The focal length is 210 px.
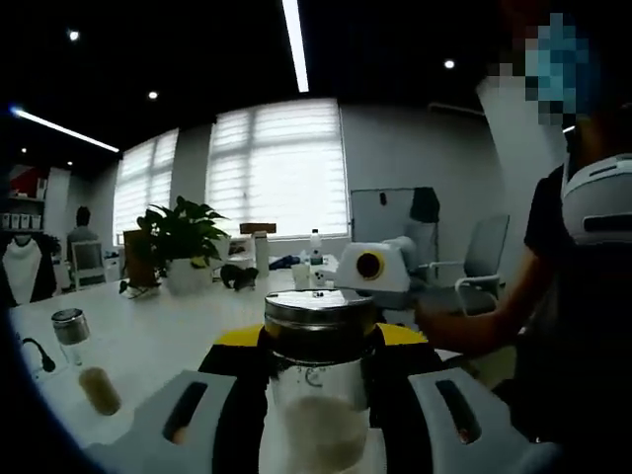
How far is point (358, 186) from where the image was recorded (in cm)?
216.1

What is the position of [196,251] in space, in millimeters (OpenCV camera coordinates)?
(-479, 62, 678)

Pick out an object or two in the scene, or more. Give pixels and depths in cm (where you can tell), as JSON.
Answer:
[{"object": "small bottle", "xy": [77, 346]}, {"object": "seasoning bottle", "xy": [319, 395], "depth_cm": 7.4}, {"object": "potted plant", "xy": [173, 243], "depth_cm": 62.2}]

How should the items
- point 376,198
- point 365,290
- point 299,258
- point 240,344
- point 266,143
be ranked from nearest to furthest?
point 240,344, point 365,290, point 299,258, point 376,198, point 266,143

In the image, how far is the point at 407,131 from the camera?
2114mm

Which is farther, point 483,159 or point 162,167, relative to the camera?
point 162,167

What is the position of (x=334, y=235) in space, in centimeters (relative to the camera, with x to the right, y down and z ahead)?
(12.5, 0.7, 226.2)

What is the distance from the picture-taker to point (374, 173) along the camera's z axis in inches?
84.58

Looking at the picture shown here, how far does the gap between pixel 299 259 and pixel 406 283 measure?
1.113 m

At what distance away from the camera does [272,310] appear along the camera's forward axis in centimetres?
9.3

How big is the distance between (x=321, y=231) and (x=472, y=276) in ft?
5.228

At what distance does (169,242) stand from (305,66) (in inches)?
76.47

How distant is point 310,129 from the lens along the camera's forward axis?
2269mm

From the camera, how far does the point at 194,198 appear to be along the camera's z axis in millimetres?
2250

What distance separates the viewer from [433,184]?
2095mm

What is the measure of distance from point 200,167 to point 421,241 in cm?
266.6

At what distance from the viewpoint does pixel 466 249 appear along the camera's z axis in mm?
2060

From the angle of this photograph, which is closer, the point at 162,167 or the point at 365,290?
the point at 365,290
